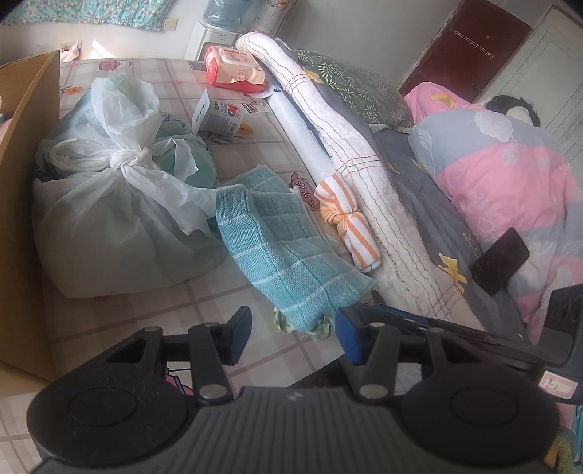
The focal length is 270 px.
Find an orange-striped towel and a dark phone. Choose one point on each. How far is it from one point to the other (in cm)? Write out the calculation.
Orange-striped towel: at (339, 209), depth ≈ 33.7 cm
Dark phone: at (492, 270), depth ≈ 41.9 cm
Difference in the image plane ≈ 33.5 cm
Depth difference = 41.9 - 33.7 = 8.2 cm
Straight-line distance = √(difference in the image plane² + depth difference²) = √(33.5² + 8.2²) = 34.5 cm
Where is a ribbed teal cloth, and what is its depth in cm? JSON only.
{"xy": [270, 234], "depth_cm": 23.5}
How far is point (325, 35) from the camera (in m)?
1.69
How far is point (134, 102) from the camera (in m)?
0.19
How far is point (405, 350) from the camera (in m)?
0.09
